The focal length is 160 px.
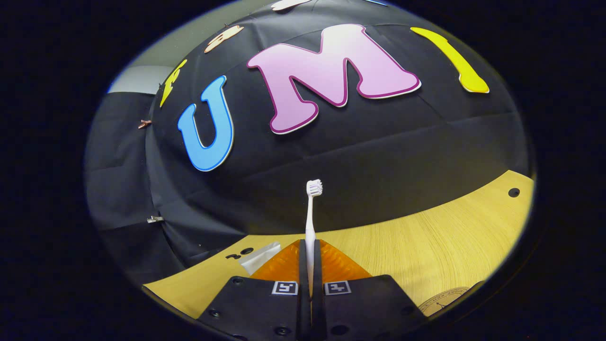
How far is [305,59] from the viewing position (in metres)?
0.264

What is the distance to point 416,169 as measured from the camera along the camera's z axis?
0.275 metres

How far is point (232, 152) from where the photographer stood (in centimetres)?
41.5

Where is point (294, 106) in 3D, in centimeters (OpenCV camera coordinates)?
(-2.1, -17.6, 31.4)

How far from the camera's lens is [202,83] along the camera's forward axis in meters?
0.362

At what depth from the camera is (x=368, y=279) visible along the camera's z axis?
0.061m

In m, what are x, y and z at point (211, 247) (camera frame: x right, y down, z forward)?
(-0.454, 0.404, 0.567)

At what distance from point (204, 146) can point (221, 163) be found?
0.103 meters

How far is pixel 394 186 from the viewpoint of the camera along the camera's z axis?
309 mm

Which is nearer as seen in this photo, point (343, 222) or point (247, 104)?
point (247, 104)

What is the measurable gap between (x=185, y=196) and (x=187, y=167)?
0.206 meters

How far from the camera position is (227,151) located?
41.1 centimetres

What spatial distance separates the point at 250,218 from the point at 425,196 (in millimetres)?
547

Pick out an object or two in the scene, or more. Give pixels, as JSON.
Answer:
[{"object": "toothbrush", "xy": [309, 213]}, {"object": "round brown coaster", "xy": [443, 300]}]

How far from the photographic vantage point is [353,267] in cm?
8.3

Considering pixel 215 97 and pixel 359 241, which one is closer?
pixel 359 241

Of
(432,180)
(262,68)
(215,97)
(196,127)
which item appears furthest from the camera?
(196,127)

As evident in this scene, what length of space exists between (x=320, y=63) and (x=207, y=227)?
2.608 ft
